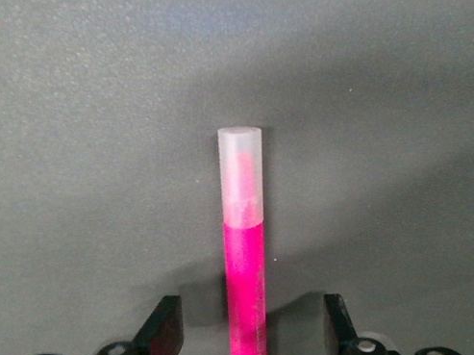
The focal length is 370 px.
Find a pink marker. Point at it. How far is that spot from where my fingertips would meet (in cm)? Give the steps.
Where the fingertips would meet: at (253, 328), depth ≈ 16.4 cm
Pink marker: at (245, 280), depth ≈ 14.7 cm
Ahead = object depth − fingertip depth = 14.7 − 16.4 = -1.7 cm
Right of the fingertips ≈ -0.2 cm
Down from the fingertips ≈ -2.6 cm
Straight-line distance = √(ahead² + right² + down²) = √((-1.7)² + (-0.2)² + (-2.6)²) = 3.1 cm
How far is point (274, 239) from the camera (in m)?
0.155
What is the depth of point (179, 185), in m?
0.146
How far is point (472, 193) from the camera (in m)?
0.153
